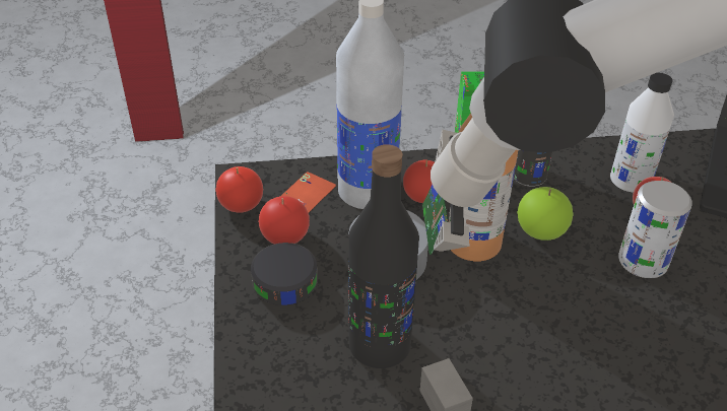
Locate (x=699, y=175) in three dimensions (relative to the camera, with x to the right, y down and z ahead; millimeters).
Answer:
(509, -46, 1263)

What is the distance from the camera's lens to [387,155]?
2.686ft

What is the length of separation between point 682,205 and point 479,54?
196.1cm

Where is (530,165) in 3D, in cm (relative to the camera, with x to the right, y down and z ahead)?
(24.2, -5.7, 120.9)

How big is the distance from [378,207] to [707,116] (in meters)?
2.141

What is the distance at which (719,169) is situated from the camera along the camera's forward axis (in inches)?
49.35

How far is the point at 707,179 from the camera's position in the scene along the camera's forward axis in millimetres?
1239

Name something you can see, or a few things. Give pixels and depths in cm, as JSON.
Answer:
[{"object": "block", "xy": [446, 394], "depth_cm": 92.0}, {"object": "bottle", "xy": [367, 98], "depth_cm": 106.7}, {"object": "can", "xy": [283, 273], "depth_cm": 106.1}]

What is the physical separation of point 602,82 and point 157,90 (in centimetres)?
192.5

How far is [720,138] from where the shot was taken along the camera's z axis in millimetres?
1309

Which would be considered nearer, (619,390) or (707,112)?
(619,390)

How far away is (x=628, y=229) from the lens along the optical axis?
42.96 inches

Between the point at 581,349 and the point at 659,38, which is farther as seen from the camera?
the point at 581,349

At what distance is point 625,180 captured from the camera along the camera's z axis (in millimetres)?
1223

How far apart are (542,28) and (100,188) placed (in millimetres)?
1920

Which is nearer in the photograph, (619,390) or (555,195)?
(619,390)

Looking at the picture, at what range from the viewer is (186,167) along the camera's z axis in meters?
2.459

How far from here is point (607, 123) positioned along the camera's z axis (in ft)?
8.657
